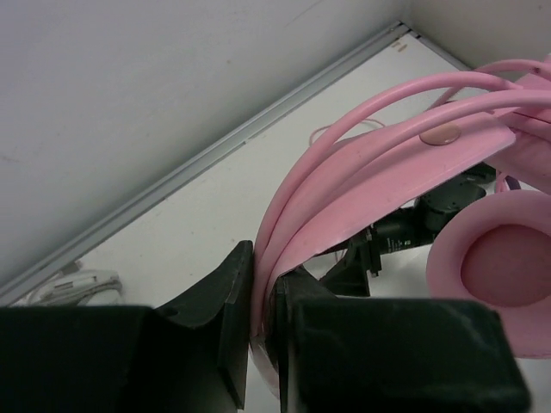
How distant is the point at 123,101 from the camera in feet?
1.815

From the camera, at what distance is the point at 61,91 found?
18.88 inches

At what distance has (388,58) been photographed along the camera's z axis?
778 millimetres

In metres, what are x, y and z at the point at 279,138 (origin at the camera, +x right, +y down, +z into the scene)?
(0.003, -0.153, 0.717)

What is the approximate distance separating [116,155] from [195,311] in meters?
0.632

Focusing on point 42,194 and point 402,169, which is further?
point 42,194

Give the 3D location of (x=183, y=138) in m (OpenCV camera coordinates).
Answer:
(-0.196, -0.152, 0.701)

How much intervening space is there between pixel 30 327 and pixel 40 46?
0.530 m

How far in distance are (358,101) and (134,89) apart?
45.6cm

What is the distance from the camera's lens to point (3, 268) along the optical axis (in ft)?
2.115

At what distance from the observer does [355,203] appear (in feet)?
0.341

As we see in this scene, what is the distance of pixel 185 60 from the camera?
1.869 feet

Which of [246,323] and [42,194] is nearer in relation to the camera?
[246,323]

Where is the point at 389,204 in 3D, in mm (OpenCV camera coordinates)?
(33, -2, 100)

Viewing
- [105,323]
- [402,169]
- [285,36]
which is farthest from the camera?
[285,36]

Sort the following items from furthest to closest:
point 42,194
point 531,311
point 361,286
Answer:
point 42,194, point 361,286, point 531,311

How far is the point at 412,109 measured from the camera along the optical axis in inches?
28.08

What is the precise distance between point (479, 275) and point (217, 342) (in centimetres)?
18.4

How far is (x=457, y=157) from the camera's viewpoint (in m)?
0.098

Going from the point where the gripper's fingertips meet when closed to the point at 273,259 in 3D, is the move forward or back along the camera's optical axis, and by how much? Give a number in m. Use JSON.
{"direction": "back", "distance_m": 0.039}

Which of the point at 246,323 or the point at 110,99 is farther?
the point at 110,99

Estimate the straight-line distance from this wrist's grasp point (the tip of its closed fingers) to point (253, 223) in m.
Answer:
0.500

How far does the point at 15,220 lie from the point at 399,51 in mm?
868

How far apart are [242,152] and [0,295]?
0.555m

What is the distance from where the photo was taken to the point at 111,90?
525 millimetres

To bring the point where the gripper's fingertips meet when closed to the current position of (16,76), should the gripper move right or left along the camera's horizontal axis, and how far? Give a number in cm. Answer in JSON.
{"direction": "left", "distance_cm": 33.3}

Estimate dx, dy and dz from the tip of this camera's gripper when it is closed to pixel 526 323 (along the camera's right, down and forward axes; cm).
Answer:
(13.0, 4.0, 1.6)
